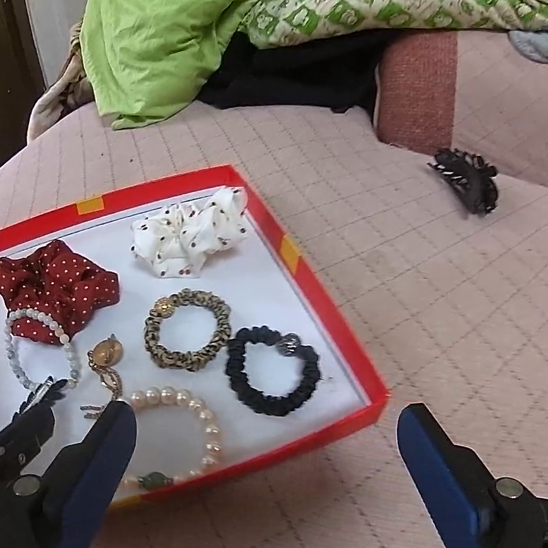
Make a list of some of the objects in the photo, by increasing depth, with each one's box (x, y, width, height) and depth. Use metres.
pearl bracelet: [119, 386, 103, 105], 0.205 m
gold brooch: [81, 335, 43, 83], 0.222 m
black hair tie: [225, 326, 96, 91], 0.225 m
leopard print hair tie: [144, 289, 88, 83], 0.246 m
white polka dot scrunchie: [131, 187, 117, 91], 0.266 m
black hair claw clip: [429, 148, 70, 67], 0.333 m
black cloth: [197, 29, 205, 86], 0.483 m

